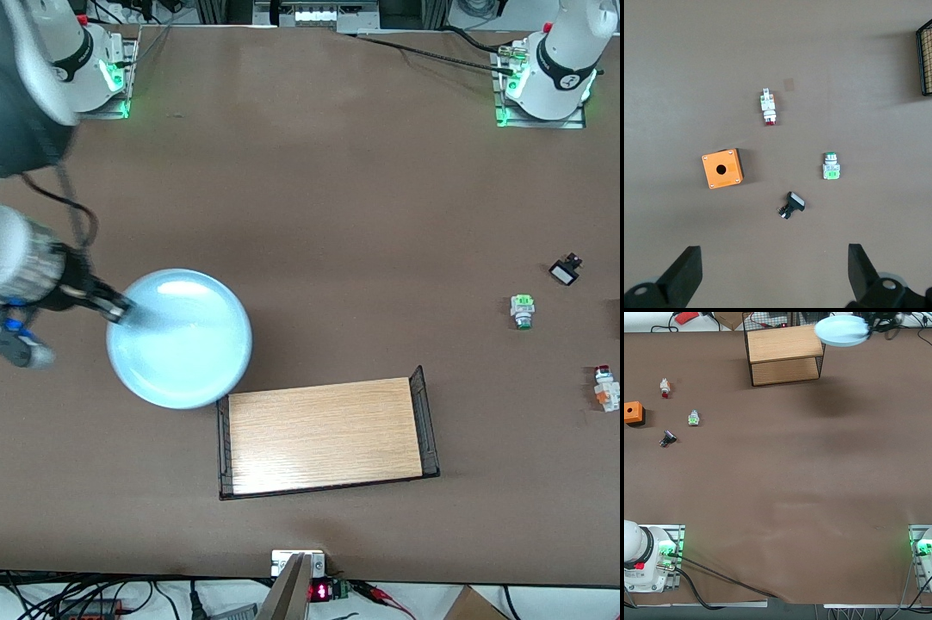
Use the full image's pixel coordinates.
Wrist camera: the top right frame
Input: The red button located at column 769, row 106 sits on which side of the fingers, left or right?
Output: Left.
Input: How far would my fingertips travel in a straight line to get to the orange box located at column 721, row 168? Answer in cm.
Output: 42.0 cm.
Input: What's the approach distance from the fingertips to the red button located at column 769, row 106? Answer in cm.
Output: 42.0 cm.
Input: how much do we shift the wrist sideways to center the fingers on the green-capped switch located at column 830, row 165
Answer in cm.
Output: 10.1 cm right.
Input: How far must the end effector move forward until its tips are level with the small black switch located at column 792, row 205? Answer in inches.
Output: 17.1 in.
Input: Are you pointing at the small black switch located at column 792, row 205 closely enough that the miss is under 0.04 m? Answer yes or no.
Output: No.
